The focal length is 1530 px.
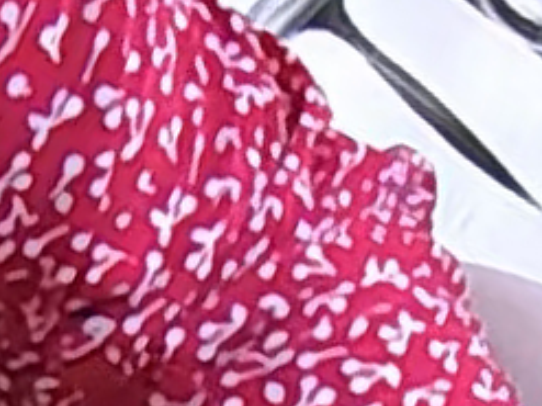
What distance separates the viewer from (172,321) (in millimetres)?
314

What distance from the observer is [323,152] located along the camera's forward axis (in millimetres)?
338

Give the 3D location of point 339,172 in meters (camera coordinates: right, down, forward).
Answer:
(0.015, -0.007, 0.337)

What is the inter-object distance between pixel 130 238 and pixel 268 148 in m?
0.042

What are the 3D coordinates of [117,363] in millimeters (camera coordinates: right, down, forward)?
(-31, 32, 315)

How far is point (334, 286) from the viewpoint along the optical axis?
0.322 metres

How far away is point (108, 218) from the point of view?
29.0cm

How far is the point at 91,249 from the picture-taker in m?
0.290

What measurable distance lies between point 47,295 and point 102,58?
50 millimetres

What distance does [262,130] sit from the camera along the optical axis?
0.323m

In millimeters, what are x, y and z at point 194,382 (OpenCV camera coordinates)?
(-16, 37, 317)

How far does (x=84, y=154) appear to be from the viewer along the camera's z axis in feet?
0.916

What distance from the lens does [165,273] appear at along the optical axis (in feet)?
1.004

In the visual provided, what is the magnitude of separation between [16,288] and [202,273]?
0.039 meters

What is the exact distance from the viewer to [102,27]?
273 millimetres
